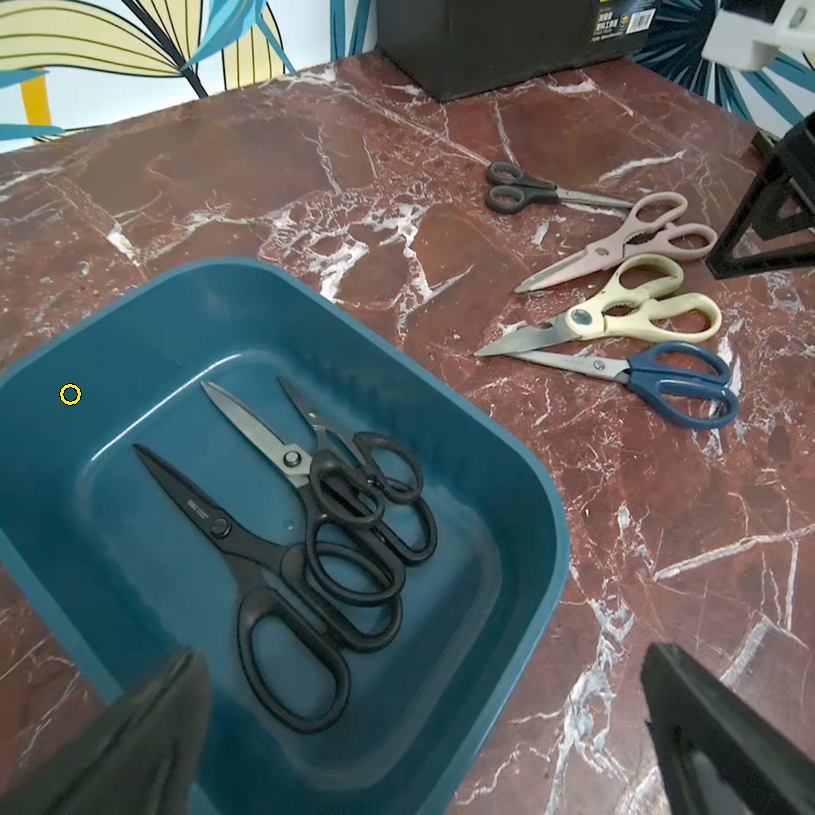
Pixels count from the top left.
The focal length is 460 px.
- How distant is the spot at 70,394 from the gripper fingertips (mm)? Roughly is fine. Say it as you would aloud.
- two hundred thirty millimetres
